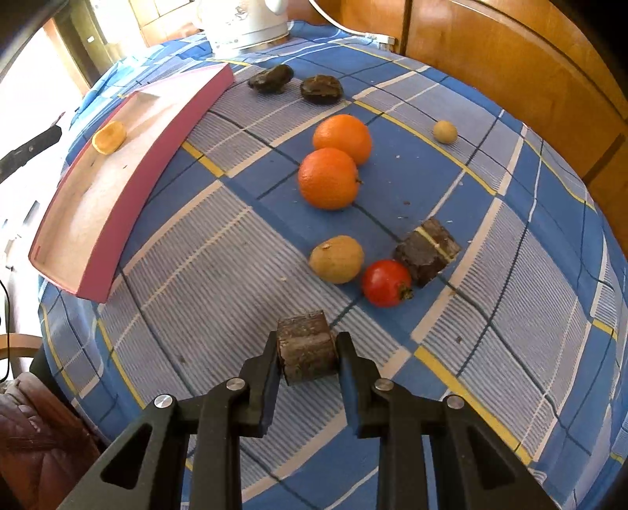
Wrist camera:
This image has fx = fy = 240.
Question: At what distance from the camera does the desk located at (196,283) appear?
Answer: 0.138 meters

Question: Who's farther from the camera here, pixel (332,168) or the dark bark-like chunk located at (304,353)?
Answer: Pixel (332,168)

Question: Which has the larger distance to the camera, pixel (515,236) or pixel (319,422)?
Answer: Pixel (515,236)

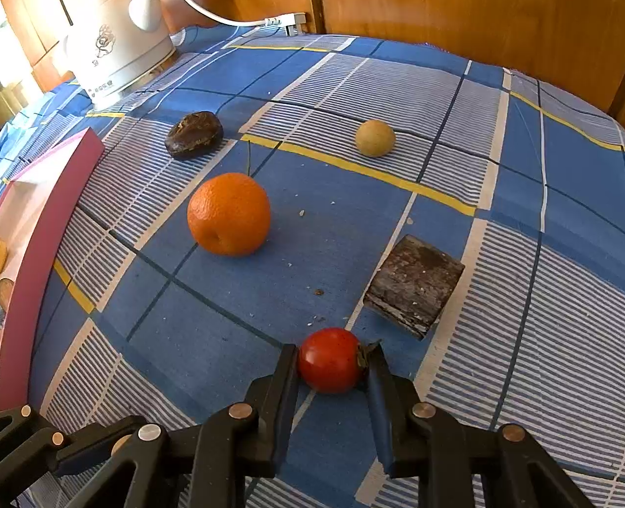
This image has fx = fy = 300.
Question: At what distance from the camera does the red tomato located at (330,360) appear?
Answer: 0.101 meters

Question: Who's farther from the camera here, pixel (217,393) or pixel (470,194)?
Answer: Pixel (470,194)

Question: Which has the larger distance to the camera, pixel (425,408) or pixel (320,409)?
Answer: Pixel (320,409)

